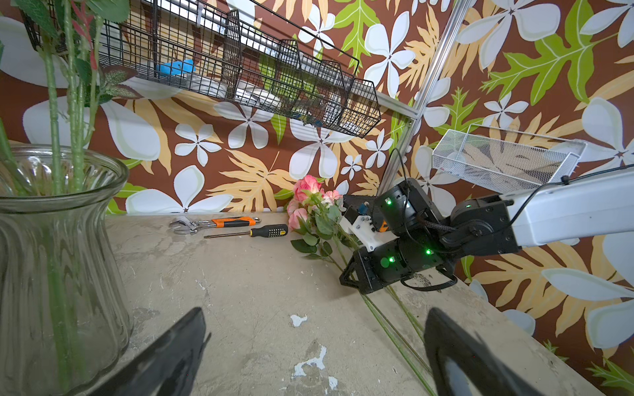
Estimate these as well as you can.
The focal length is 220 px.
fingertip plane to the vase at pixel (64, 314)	6.8cm
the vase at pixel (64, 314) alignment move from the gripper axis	left: 22.2cm, then down: 8.7cm
